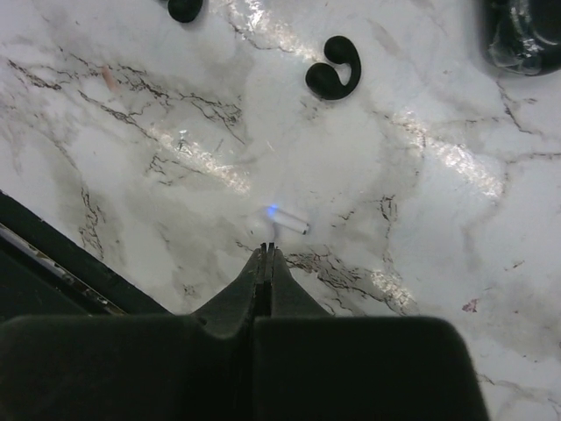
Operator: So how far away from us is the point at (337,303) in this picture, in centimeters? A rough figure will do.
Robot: Roughly 19 centimeters
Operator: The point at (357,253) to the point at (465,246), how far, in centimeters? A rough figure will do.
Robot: Roughly 5 centimeters
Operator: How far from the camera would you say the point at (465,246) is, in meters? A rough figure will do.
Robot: Roughly 0.17 meters
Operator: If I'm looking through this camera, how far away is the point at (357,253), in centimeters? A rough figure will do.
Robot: Roughly 18 centimeters
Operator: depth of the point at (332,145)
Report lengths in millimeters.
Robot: Roughly 168 millimeters
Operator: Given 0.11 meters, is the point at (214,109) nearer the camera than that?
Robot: No
